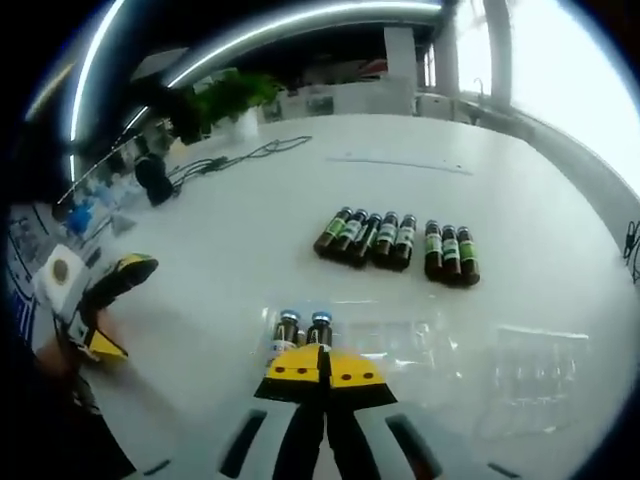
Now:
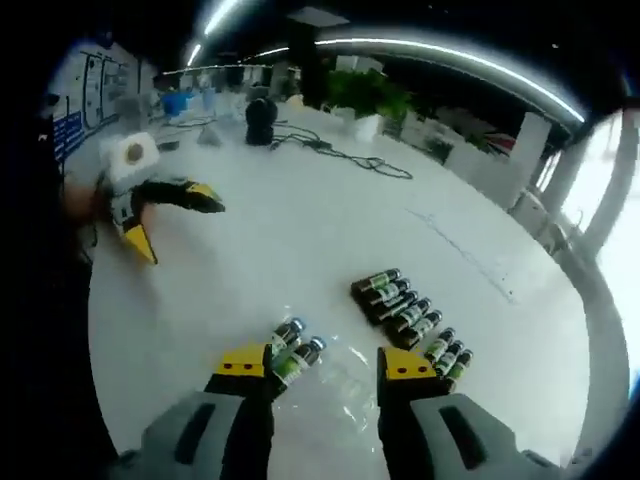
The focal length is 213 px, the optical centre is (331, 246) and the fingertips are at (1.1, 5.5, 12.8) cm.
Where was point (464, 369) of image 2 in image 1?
[471, 244]
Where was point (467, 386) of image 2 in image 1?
[484, 257]
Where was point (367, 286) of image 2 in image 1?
[329, 238]
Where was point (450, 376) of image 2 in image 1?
[464, 257]
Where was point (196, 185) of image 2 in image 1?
[123, 260]
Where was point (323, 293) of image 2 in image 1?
[292, 270]
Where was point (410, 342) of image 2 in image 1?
[405, 255]
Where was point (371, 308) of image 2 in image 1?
[346, 253]
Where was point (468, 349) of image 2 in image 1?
[460, 227]
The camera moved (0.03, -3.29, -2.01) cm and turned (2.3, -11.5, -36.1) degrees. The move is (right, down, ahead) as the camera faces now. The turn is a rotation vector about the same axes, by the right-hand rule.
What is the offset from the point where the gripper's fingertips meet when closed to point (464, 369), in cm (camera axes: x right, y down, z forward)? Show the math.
Match in image 1: (471, 244)
Lens distortion: too large to triangulate
Estimated depth ≈ 16.5 cm
Right of the camera ≈ 14.1 cm
Down from the camera ≈ 13.2 cm
Offset = (right, down, depth) − fingertips = (14.1, 13.2, 16.5) − (1.1, 5.5, 12.8) = (13.0, 7.7, 3.7) cm
If I closed now, would that point be between the fingertips? no
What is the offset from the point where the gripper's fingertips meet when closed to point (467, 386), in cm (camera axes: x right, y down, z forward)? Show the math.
Match in image 1: (484, 257)
Lens distortion: too large to triangulate
Estimated depth ≈ 16.4 cm
Right of the camera ≈ 15.5 cm
Down from the camera ≈ 16.0 cm
Offset = (right, down, depth) − fingertips = (15.5, 16.0, 16.4) − (1.1, 5.5, 12.8) = (14.4, 10.5, 3.6) cm
If I closed now, would that point be between the fingertips? no
